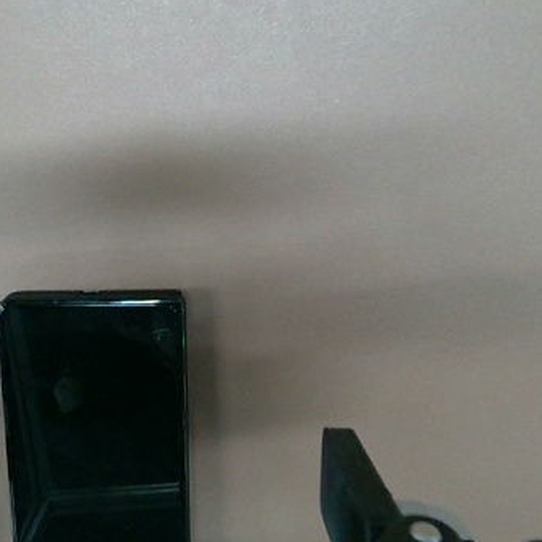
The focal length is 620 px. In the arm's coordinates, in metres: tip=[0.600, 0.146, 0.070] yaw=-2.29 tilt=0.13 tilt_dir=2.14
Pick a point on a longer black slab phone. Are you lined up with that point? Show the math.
Longer black slab phone: at (90, 359)
Spot straight below the gripper: (158, 335)
Offset right in the image ~ -0.025 m
Offset up in the image ~ -0.009 m
Image right, in the arm's axes = (cos(yaw), sin(yaw)) = (cos(-2.29), sin(-2.29)) = (-0.659, -0.752)
Image up, in the arm's axes = (-sin(yaw), cos(yaw)) = (0.752, -0.659)
Move = offset right * image right + offset up * image up = -0.025 * (-0.659, -0.752) + (-0.009) * (0.752, -0.659) = (0.010, 0.025) m
New position = tip + move = (0.600, 0.146) + (0.010, 0.025) = (0.610, 0.171) m
Distance to move = sqrt(0.010**2 + 0.025**2) = 0.027 m
Lined up (within 0.02 m)? 0.027 >= 0.02, so no
